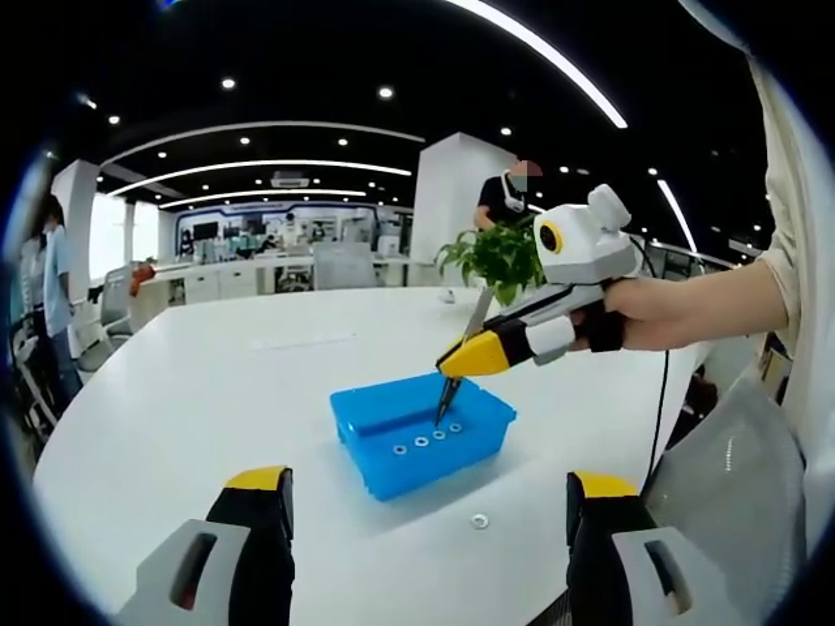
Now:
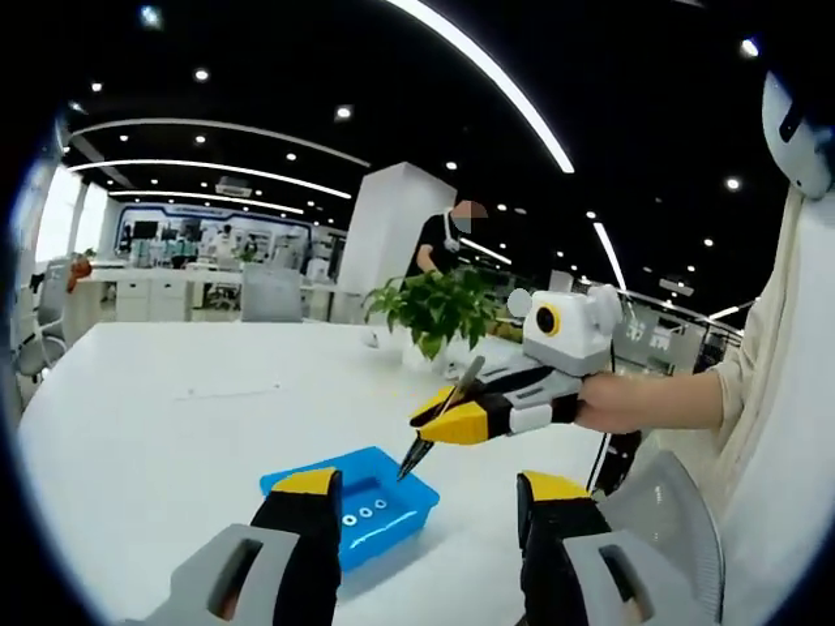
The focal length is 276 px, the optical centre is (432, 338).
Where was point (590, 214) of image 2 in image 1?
[652, 171]
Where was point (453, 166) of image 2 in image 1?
[507, 131]
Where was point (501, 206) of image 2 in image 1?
[563, 168]
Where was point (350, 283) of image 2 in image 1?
[422, 255]
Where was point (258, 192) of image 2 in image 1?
[316, 180]
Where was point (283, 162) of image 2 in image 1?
[336, 148]
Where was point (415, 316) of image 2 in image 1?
[488, 265]
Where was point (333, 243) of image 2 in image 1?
[401, 220]
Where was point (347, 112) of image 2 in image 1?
[389, 92]
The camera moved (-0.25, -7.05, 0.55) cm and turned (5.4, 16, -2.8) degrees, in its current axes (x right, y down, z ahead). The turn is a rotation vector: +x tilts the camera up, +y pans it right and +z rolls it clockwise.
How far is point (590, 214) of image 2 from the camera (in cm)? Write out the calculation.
Same point in image 1: (652, 171)
Lens distortion: too large to triangulate
Estimated depth ~ 323.6 cm
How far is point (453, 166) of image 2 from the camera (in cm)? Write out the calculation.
Same point in image 1: (507, 131)
Lens distortion: too large to triangulate
Estimated depth ~ 304.6 cm
